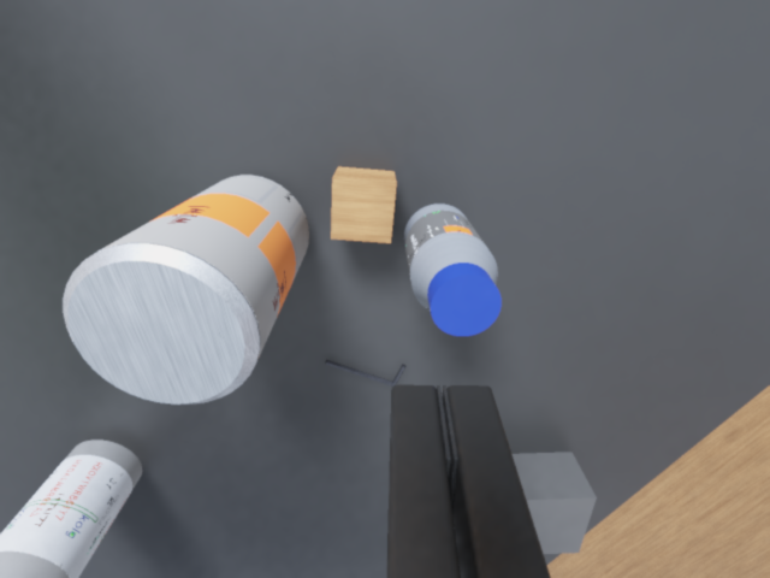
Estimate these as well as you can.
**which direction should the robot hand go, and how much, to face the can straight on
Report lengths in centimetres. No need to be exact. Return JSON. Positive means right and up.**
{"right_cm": -8, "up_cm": 3}

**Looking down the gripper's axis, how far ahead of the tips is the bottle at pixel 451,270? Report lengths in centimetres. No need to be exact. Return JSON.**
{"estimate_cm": 6}

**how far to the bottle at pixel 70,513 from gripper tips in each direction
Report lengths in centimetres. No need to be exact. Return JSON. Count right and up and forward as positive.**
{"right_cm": -24, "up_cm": -17, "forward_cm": 7}

